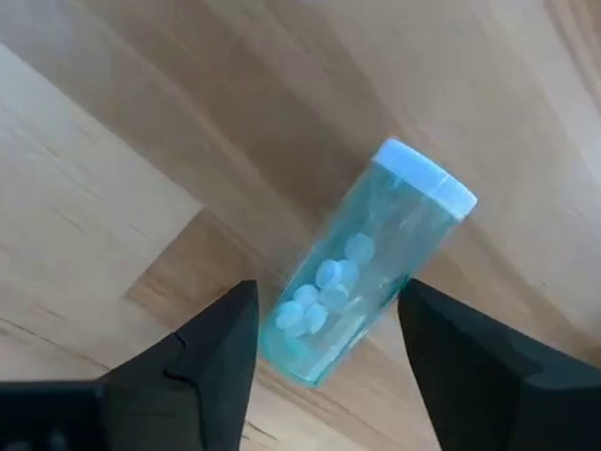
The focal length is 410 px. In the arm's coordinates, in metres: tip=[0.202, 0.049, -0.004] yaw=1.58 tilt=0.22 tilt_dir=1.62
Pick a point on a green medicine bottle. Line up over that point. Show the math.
Green medicine bottle: at (371, 262)
Spot straight below the gripper: (337, 295)
Gap right in the picture ≈ 0.004 m
Gap up in the picture ≈ 0.014 m
Picture right, in the arm's axes = (cos(yaw), sin(yaw)) = (cos(1.58), sin(1.58)) = (-0.009, 1.000)
Picture up, in the arm's axes = (-sin(yaw), cos(yaw)) = (-1.000, -0.009)
Move = gap right * picture right + gap up * picture up = 0.004 * (-0.009, 1.000) + 0.014 * (-1.000, -0.009) = (-0.014, 0.004) m
Goal = tip + move = (0.202, 0.049) + (-0.014, 0.004) = (0.188, 0.053) m
Distance to move = sqrt((-0.014)^2 + 0.004^2) = 0.015 m
Lined up before moving (within 0.02 m)? 0.015 < 0.02, so yes
